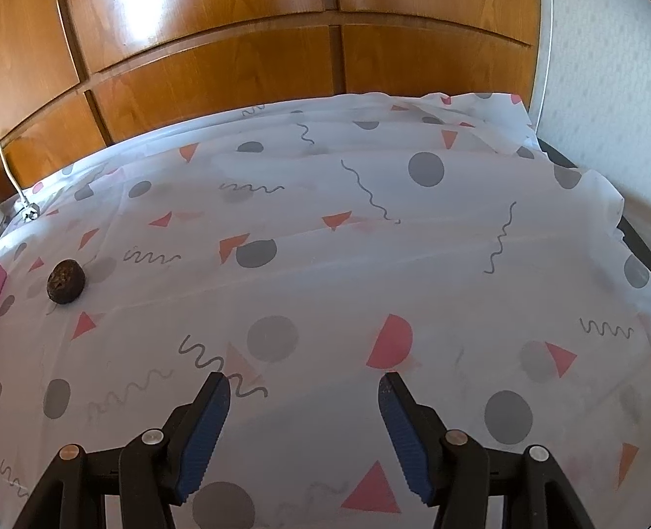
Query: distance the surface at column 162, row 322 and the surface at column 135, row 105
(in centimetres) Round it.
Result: 39 cm
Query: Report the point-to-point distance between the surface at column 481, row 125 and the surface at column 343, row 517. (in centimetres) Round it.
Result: 45 cm
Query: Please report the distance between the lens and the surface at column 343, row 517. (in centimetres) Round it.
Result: 10 cm
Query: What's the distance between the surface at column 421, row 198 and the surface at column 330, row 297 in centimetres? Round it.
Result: 12 cm
